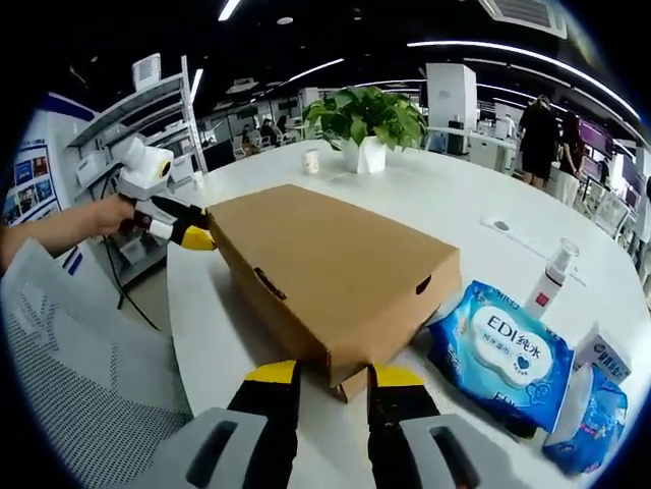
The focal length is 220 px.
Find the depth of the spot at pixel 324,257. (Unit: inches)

5.7

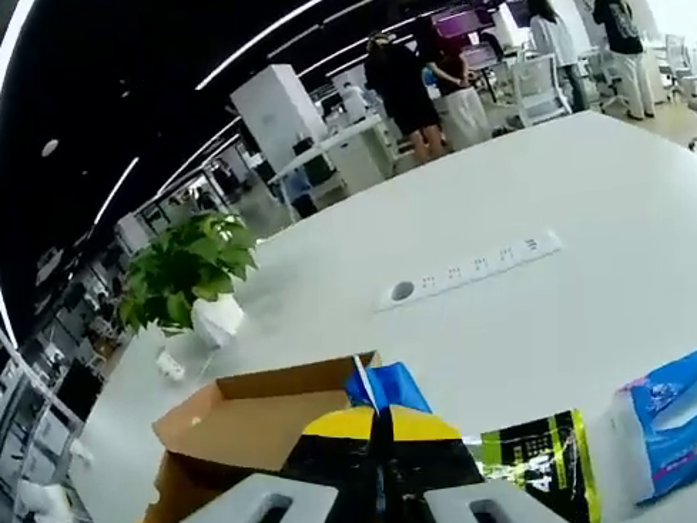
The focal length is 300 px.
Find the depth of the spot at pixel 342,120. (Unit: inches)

192.9

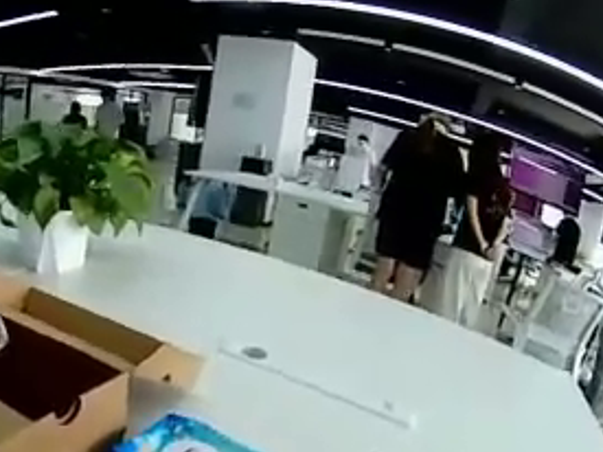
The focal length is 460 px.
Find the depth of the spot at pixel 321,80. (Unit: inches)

265.8

